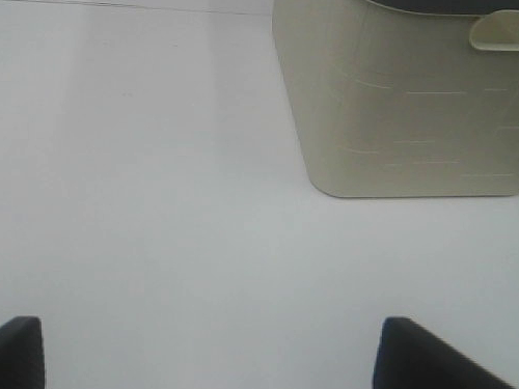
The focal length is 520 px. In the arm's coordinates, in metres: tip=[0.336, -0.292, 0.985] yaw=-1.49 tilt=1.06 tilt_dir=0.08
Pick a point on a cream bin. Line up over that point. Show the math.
Cream bin: at (408, 104)
Where the gripper would land: below the picture
Offset right in the picture ~ 0.155 m
Offset up in the picture ~ 0.268 m
Picture right, in the arm's axes = (cos(yaw), sin(yaw)) = (cos(-1.49), sin(-1.49)) = (0.081, -0.997)
Picture up, in the arm's axes = (-sin(yaw), cos(yaw)) = (0.997, 0.081)
Move = offset right * picture right + offset up * picture up = 0.155 * (0.081, -0.997) + 0.268 * (0.997, 0.081) = (0.280, -0.133) m
Goal = tip + move = (0.336, -0.292) + (0.280, -0.133) = (0.616, -0.425) m
Length of the move = sqrt(0.280**2 + (-0.133)**2) = 0.310 m
Lined up before moving (within 0.02 m)? 0.310 >= 0.02, so no
